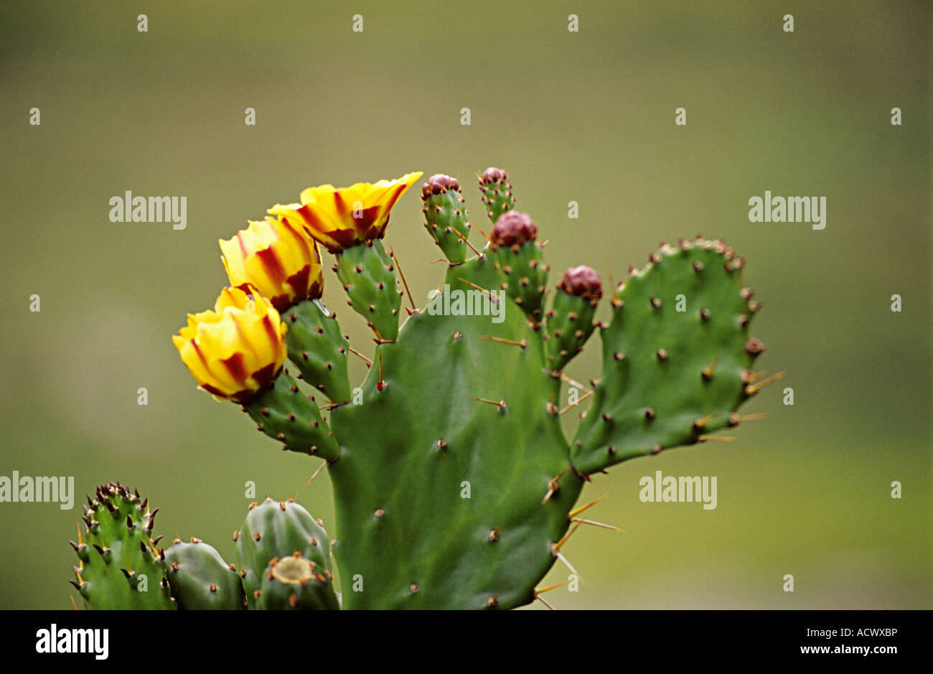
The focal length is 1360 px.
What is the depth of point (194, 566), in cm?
59.1
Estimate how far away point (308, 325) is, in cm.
58.2
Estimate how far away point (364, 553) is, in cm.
59.0
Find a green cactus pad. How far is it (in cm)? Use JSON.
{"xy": [453, 461], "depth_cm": 58.7}
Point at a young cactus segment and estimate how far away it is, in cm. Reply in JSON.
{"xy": [670, 357], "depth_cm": 54.4}
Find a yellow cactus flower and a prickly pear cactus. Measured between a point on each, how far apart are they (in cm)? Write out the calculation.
Yellow cactus flower: pixel (347, 210), depth ~ 58.4 cm
Prickly pear cactus: pixel (445, 398), depth ~ 59.6 cm
Gap across the image ~ 9.1 cm
Depth gap = 59.6 - 58.4 = 1.2 cm
Distance = sqrt(gap across the image**2 + depth gap**2) = sqrt(9.1**2 + 1.2**2) = 9.2 cm
